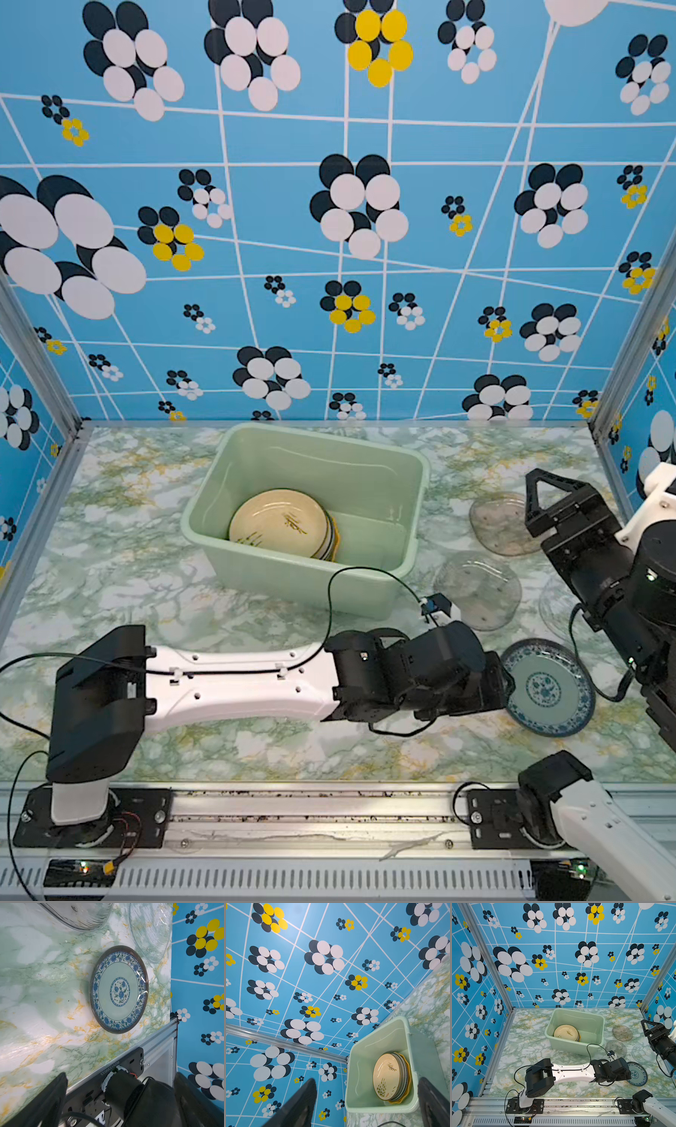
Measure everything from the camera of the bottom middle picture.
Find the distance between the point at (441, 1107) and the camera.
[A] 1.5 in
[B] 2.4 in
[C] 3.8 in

[B] 2.4 in

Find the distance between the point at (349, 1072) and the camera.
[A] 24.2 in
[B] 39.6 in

[A] 24.2 in

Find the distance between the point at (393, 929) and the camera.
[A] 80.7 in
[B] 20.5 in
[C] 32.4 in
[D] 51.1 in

[B] 20.5 in

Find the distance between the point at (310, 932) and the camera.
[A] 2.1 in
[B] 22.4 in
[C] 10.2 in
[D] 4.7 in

[B] 22.4 in

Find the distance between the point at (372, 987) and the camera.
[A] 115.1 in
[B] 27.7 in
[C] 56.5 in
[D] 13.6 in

[B] 27.7 in

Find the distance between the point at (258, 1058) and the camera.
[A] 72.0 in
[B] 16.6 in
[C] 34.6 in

[C] 34.6 in

